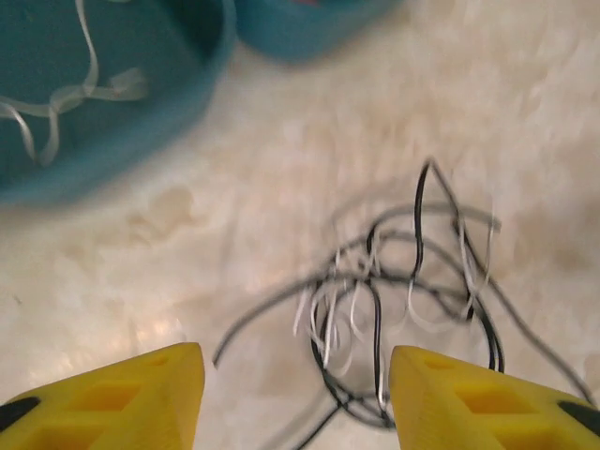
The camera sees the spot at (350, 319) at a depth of 0.23 metres.
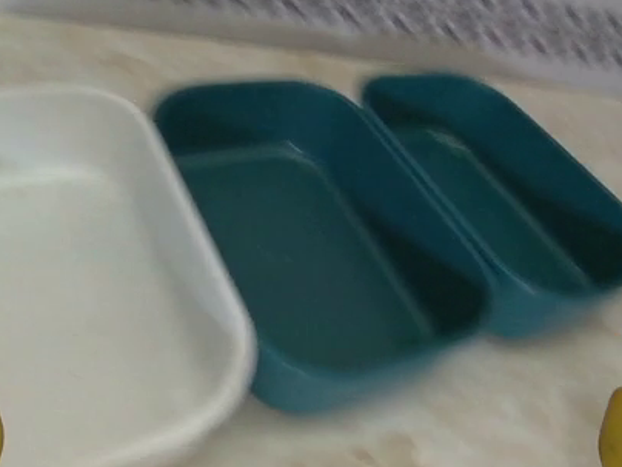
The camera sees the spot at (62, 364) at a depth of 0.32 metres.
